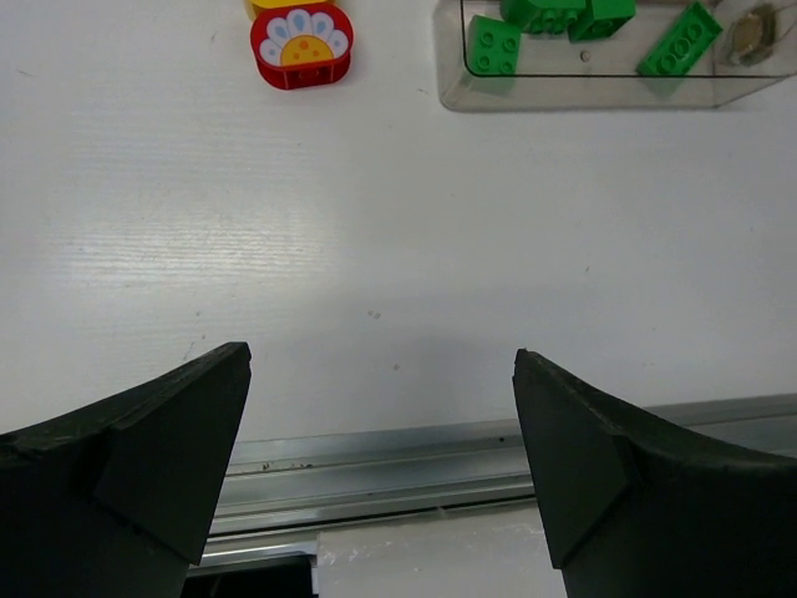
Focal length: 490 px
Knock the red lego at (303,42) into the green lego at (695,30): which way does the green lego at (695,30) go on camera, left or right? Right
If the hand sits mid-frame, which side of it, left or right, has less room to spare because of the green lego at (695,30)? Right
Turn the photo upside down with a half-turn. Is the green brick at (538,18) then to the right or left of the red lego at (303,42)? Left
